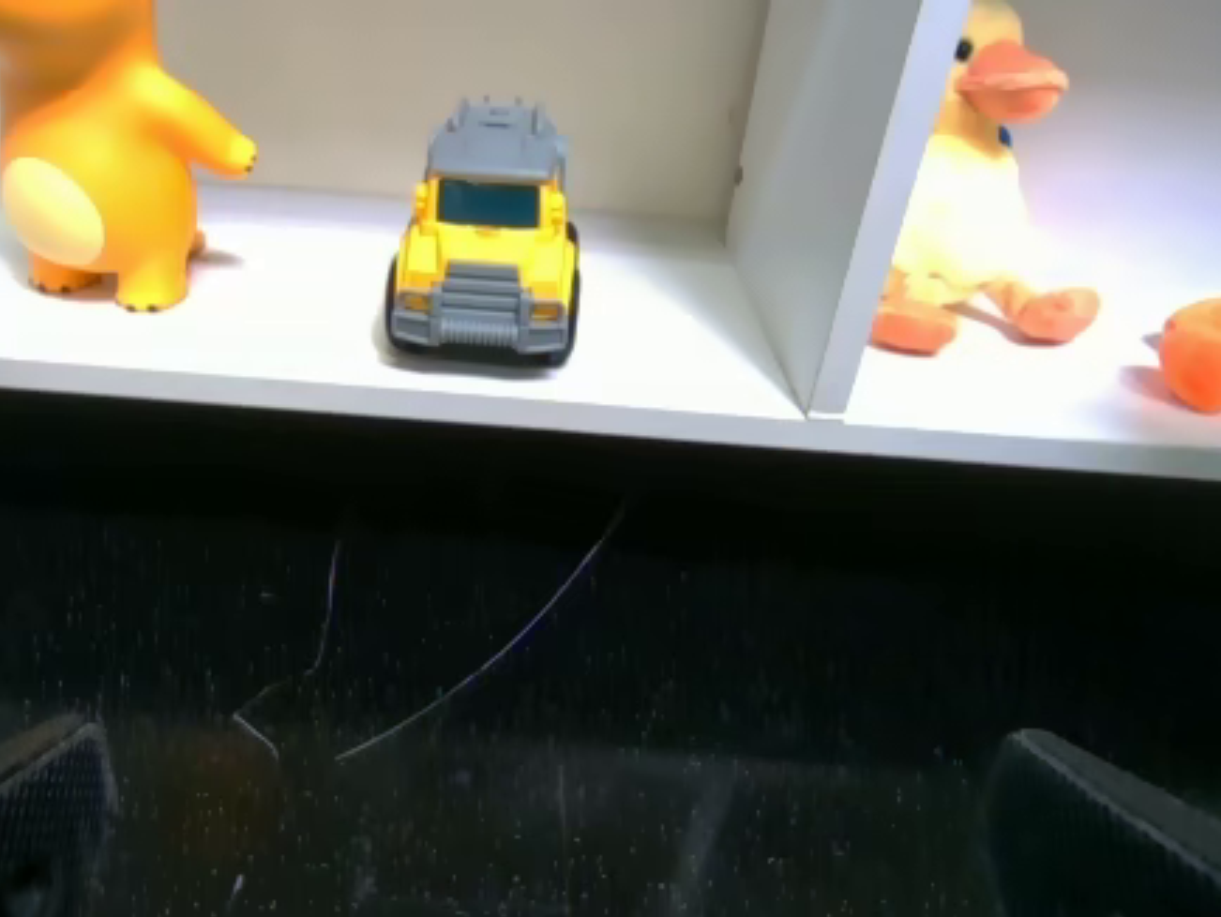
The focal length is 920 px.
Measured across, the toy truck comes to 53 mm.
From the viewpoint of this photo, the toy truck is 278 mm away.
